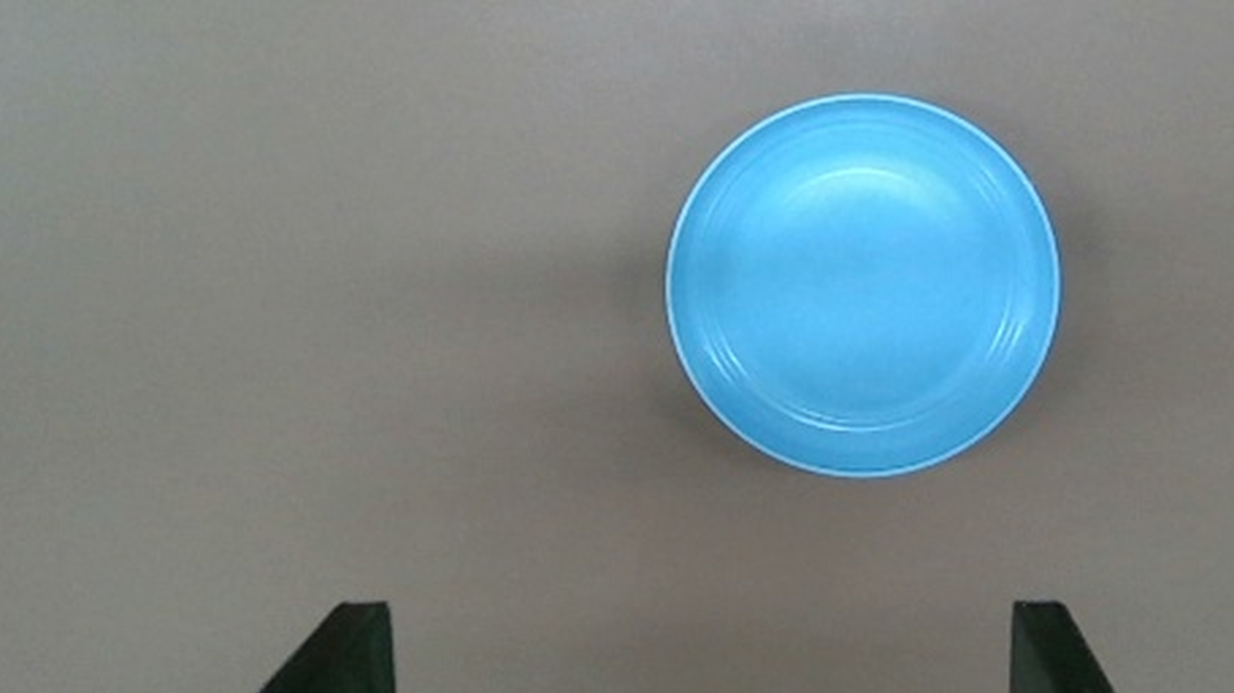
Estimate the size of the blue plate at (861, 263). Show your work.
Physical size ≈ 19.7 cm
Edges: (667, 285), (1059, 285)
Size in the image = 1059 - 667 = 392 px
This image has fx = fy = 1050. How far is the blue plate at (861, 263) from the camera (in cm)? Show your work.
Depth = focal length * physical size / size in the image = 1050 * 19.7 / 392 = 52.8 cm
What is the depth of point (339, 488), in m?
0.57
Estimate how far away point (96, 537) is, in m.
0.58
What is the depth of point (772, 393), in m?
0.55
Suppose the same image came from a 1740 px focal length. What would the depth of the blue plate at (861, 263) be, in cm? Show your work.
Depth = focal length * physical size / size in the image = 1740 * 19.7 / 392 = 87.4 cm
